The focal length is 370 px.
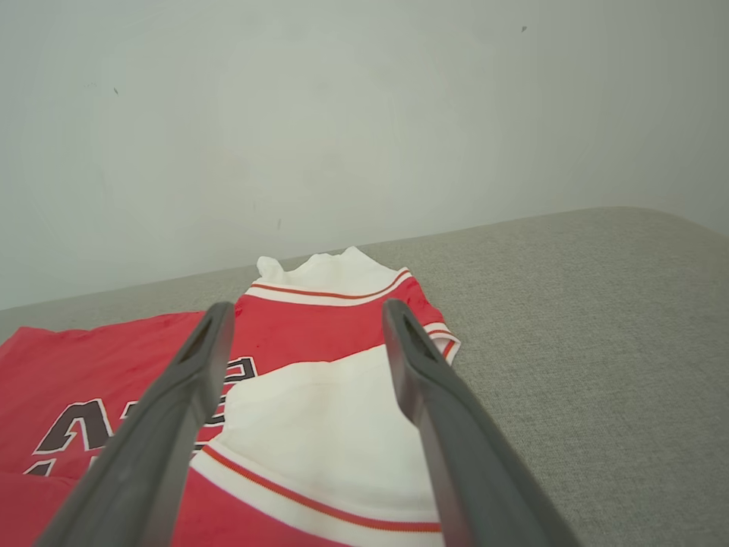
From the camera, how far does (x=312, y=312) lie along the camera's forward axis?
0.998 ft

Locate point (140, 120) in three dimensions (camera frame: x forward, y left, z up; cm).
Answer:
(53.2, 33.1, 22.9)

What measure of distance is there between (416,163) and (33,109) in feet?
1.917

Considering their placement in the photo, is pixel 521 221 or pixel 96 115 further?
pixel 96 115

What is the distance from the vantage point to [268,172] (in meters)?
0.570

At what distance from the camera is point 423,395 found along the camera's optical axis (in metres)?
0.081

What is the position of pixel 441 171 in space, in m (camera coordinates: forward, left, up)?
(0.580, -0.112, 0.150)

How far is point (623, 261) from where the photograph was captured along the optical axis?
338 millimetres

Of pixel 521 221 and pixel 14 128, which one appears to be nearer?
pixel 521 221

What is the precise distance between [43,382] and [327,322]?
25.2 centimetres

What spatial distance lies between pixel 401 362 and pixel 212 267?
1.998 ft

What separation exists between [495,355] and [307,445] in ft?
0.439

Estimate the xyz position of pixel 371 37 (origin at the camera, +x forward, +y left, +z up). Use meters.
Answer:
(0.506, -0.008, 0.305)

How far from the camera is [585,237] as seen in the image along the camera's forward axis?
1.294 feet

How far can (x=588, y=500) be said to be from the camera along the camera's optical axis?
167mm

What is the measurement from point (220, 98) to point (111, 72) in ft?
0.527

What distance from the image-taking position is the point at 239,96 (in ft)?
1.724

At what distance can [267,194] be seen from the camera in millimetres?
584

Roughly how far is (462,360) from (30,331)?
40.9cm

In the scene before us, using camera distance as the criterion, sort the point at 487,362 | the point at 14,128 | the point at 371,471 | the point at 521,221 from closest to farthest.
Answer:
the point at 371,471 → the point at 487,362 → the point at 521,221 → the point at 14,128

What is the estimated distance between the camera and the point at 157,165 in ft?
1.834

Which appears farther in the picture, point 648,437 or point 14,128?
point 14,128

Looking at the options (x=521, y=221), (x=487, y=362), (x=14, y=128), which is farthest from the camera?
(x=14, y=128)
